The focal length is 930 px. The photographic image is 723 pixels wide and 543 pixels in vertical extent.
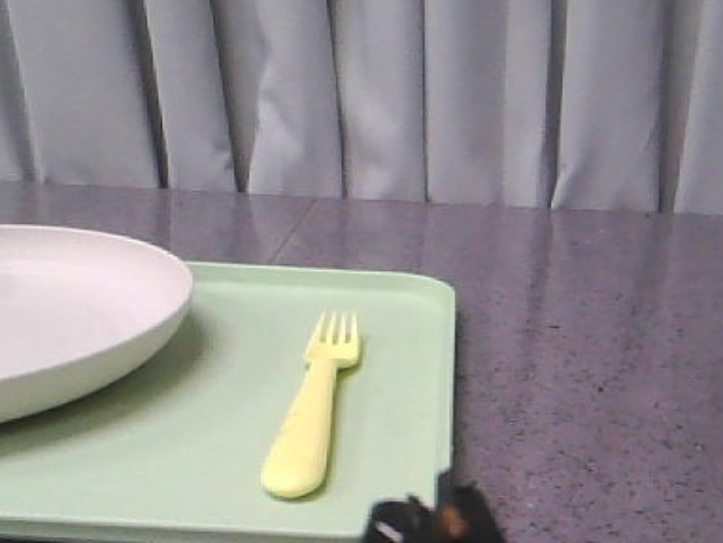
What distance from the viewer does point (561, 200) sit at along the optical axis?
2.457ft

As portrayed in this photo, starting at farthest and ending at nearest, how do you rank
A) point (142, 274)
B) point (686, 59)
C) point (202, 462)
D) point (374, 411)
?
1. point (686, 59)
2. point (142, 274)
3. point (374, 411)
4. point (202, 462)

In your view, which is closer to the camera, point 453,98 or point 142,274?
point 142,274

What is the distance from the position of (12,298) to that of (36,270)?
29 mm

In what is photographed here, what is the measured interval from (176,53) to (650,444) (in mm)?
522

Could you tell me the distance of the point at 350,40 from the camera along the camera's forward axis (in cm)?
74.2

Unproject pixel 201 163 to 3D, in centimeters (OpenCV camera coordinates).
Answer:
(-13.1, -8.9, 77.8)

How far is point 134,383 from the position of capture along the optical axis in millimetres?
412

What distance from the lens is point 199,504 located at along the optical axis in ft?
1.04

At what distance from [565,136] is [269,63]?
24.0 centimetres

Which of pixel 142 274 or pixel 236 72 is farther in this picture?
pixel 236 72

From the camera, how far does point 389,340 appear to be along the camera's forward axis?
46.3 cm

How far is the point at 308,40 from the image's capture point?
73.6 cm

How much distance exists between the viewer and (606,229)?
695mm

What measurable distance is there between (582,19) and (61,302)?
0.42 meters

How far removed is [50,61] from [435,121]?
0.31 m

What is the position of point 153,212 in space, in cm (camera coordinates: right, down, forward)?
(-15.6, -4.4, 71.5)

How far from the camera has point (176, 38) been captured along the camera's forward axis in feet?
2.44

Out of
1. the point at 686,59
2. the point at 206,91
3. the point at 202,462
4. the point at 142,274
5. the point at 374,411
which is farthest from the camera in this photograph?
the point at 206,91

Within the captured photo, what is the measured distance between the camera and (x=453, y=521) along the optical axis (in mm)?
102

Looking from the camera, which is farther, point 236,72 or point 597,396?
point 236,72

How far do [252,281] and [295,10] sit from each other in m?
0.28

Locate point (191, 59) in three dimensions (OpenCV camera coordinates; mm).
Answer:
(-133, -166, 749)
